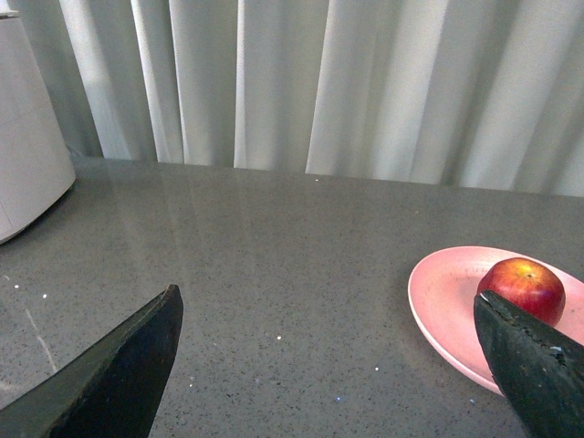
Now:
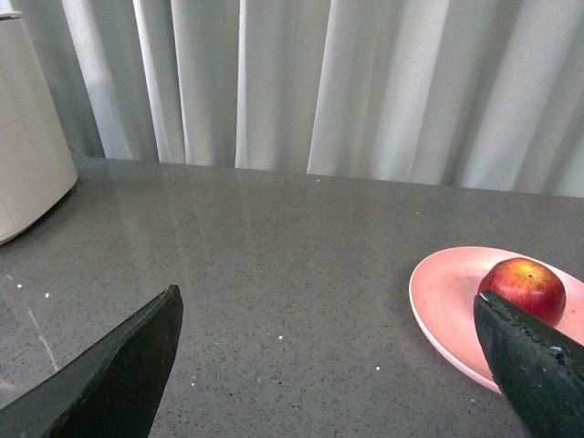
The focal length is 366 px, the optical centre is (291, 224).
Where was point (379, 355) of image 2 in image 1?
[377, 355]
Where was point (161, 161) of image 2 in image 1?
[160, 160]
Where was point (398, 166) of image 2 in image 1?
[397, 166]
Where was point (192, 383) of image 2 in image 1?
[191, 384]
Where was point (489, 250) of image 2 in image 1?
[488, 250]
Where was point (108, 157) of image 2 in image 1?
[106, 157]
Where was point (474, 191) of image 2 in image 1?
[474, 190]
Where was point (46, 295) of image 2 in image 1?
[44, 295]
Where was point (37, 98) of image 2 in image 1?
[35, 97]
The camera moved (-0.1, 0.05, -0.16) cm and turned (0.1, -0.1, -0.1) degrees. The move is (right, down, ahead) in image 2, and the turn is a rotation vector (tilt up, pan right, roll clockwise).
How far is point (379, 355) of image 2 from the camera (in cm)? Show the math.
Same point in image 1: (377, 355)
Lens distortion: small
Without the rotation = (377, 355) rotated by (-0.1, 0.1, 0.1) degrees = (377, 356)
Shift in x = 377 − 379 = -2 px, too small to triangulate
Estimated depth ≈ 37.1 cm
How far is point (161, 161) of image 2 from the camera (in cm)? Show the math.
Same point in image 1: (160, 160)
Lens distortion: small
Without the rotation = (160, 160) rotated by (-0.1, 0.1, 0.1) degrees = (161, 160)
Shift in y = 160 − 161 = -1 px, too small to triangulate
Estimated depth ≈ 79.5 cm
